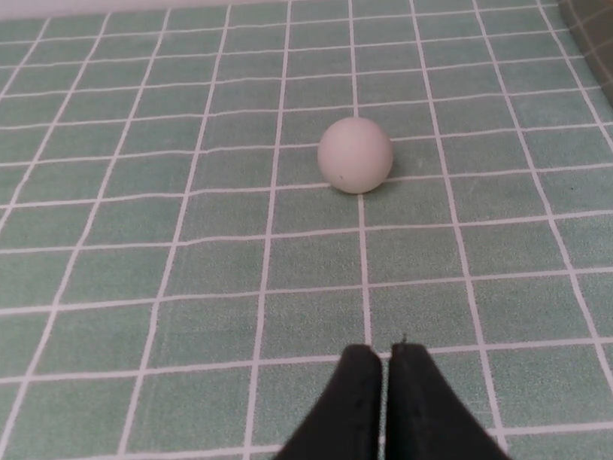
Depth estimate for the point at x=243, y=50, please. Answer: 49.8 centimetres
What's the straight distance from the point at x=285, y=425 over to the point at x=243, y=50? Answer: 31.2 centimetres
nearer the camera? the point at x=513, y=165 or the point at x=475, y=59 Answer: the point at x=513, y=165
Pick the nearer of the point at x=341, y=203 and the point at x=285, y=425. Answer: the point at x=285, y=425
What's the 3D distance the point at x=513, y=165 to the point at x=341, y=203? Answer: 10.1 centimetres
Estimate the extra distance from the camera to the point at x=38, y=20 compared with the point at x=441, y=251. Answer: 22.4 centimetres
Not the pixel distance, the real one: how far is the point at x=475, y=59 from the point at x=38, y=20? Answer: 34.1 centimetres
